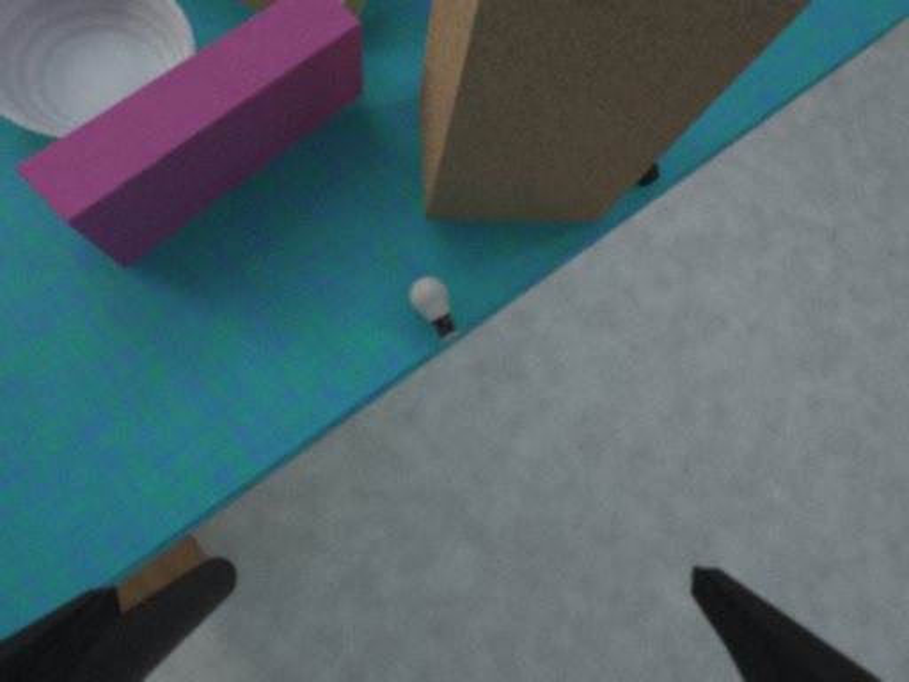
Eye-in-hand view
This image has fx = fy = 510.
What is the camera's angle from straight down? 16°
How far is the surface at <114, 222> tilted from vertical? 0°
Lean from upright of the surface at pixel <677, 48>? 0°
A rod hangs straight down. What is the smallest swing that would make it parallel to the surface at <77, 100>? 90°
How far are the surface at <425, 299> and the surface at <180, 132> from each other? 13 centimetres
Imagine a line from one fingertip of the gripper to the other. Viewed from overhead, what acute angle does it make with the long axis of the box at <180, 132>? 44°
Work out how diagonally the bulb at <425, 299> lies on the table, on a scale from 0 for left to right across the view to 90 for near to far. 62°
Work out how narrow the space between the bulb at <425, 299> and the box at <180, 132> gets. 10 centimetres
